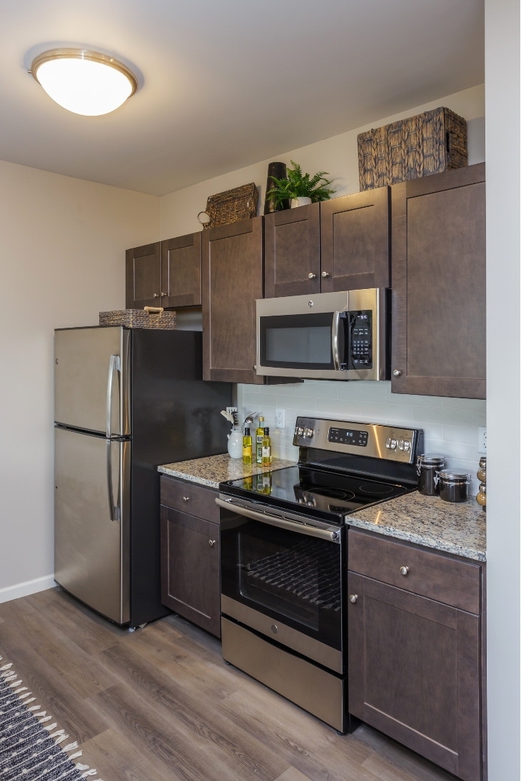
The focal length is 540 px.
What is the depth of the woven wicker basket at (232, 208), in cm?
306.4
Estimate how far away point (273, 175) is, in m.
2.852
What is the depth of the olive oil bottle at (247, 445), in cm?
301.2
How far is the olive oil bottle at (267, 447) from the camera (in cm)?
290.6
